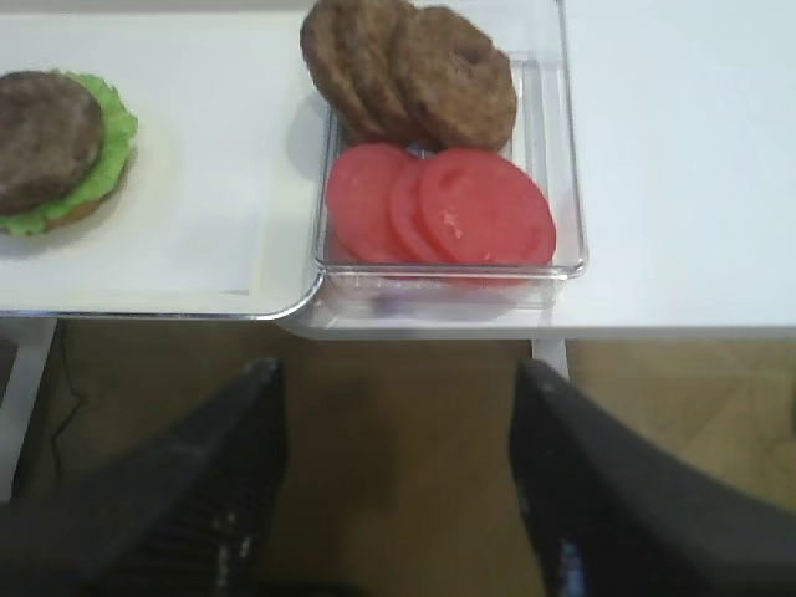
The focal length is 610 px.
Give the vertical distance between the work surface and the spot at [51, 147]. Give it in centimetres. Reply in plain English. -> It's 4.2 cm up.
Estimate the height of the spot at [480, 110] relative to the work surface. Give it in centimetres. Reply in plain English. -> Its height is 3.2 cm.
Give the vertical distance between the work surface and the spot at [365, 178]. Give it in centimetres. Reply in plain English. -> It's 4.1 cm up.
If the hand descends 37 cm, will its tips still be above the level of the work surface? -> No.
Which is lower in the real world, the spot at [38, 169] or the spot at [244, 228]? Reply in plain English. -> It's the spot at [244, 228].
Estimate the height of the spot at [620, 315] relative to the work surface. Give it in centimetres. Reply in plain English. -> It's 0.0 cm up.
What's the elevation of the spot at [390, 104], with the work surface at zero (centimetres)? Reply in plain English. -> Its height is 5.5 cm.
